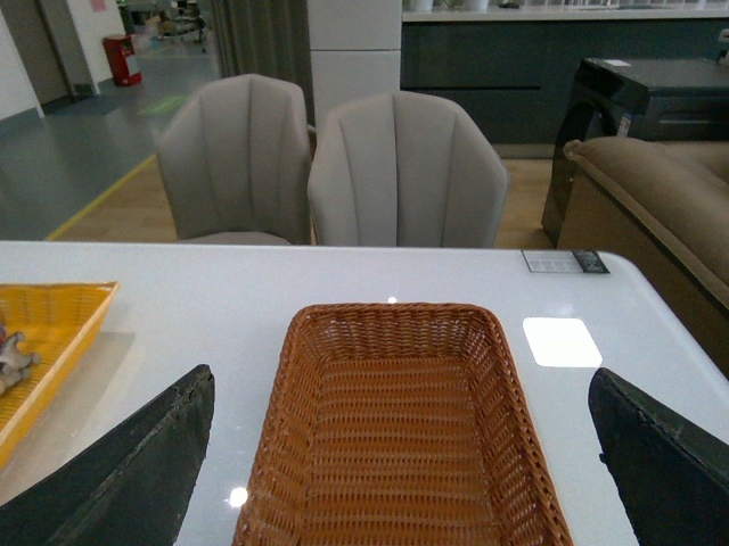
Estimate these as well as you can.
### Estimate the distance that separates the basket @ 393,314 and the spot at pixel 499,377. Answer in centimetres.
14.5

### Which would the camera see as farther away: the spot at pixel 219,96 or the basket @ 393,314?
spot at pixel 219,96

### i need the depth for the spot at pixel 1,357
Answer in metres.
0.534

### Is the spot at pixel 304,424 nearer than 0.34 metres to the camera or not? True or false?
false

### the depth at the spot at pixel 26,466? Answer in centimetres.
45.4

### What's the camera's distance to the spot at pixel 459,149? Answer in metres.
1.045

